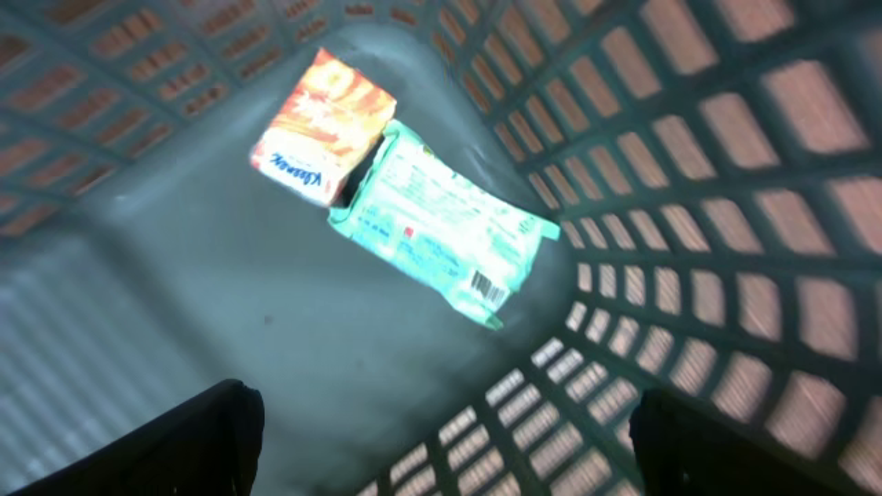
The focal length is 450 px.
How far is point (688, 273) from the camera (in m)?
0.192
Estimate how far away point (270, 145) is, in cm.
24.1
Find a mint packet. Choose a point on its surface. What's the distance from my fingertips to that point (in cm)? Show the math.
Where the fingertips would meet: at (438, 407), depth ≈ 9.5 cm
Mint packet: at (460, 240), depth ≈ 26.3 cm
Ahead = object depth - fingertip depth = 26.3 - 9.5 = 16.8 cm
Right of the fingertips ≈ 1.2 cm
Down from the fingertips ≈ -3.9 cm
Straight-line distance = √(ahead² + right² + down²) = √(16.8² + 1.2² + (-3.9)²) = 17.3 cm
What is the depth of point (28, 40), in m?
0.148
